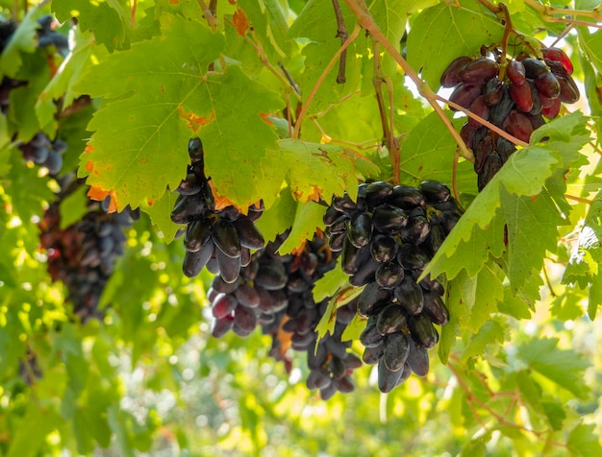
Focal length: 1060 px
How far off is the dark purple grape at [410, 296] from whoever took this picture? Answer in mm. Tell me briefly.
Around 730 millimeters.

how about the grape bunch hanging at [395, 269], is it farther than 600 millimeters from the camera
Reply YES or NO.
YES

Can you tell how far the brown twig at [322, 79] is from the camera? Answer in mm. Tell me briefly.
Somewhere near 818 millimeters.

i need the depth for the green grape leaf at [174, 119]
Answer in mm. Tell me briefly.
About 746 millimeters from the camera.

distance camera point [103, 138]
Answer in mm. Tell me briefly.
Roughly 731 millimeters.

Guess how far point [426, 145] is from the lens. Answer in mm. Tell me briefly.
About 827 millimeters from the camera.

What depth does the camera see point [225, 87] at? Answer in mm. Tell me briefly.
748 millimeters.

How far would I have to move to get from the grape bunch hanging at [395, 269] to the brown twig at [322, 79] in a straight line? Answer in mm. Tell me briefly.
Approximately 172 millimeters.

